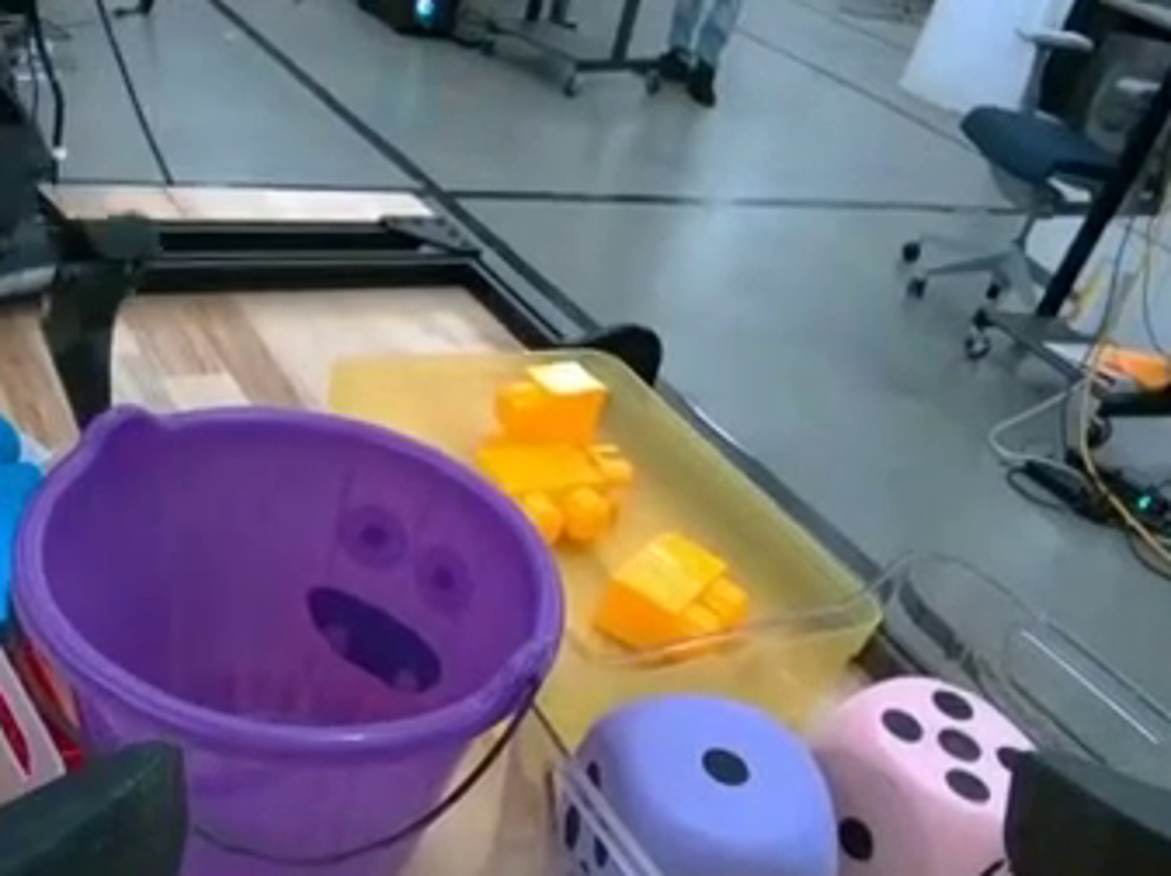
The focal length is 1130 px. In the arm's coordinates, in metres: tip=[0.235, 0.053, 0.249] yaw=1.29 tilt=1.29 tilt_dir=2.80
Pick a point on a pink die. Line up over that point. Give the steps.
Pink die: pixel (919, 749)
Going straight down, the gripper lands: below the image
Error right in the image ~ 0.191 m
Error up in the image ~ 0.230 m
Image right, in the arm's axes = (cos(yaw), sin(yaw)) = (cos(1.29), sin(1.29)) = (0.277, 0.961)
Image up, in the arm's axes = (-sin(yaw), cos(yaw)) = (-0.961, 0.277)
Move = error right * image right + error up * image up = 0.191 * (0.277, 0.961) + 0.230 * (-0.961, 0.277) = (-0.168, 0.247) m
New position = tip + move = (0.235, 0.053) + (-0.168, 0.247) = (0.067, 0.300) m
Distance to move = sqrt((-0.168)**2 + 0.247**2) = 0.299 m
Lined up already (within 0.02 m)? 0.299 >= 0.02, so no
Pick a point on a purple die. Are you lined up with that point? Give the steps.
Purple die: pixel (693, 763)
Going straight down, the gripper lands: below the image
Error right in the image ~ 0.096 m
Error up in the image ~ 0.201 m
Image right, in the arm's axes = (cos(yaw), sin(yaw)) = (cos(1.29), sin(1.29)) = (0.277, 0.961)
Image up, in the arm's axes = (-sin(yaw), cos(yaw)) = (-0.961, 0.277)
Move = error right * image right + error up * image up = 0.096 * (0.277, 0.961) + 0.201 * (-0.961, 0.277) = (-0.167, 0.148) m
New position = tip + move = (0.235, 0.053) + (-0.167, 0.148) = (0.068, 0.201) m
Distance to move = sqrt((-0.167)**2 + 0.148**2) = 0.223 m
Lined up (within 0.02 m)? 0.223 >= 0.02, so no
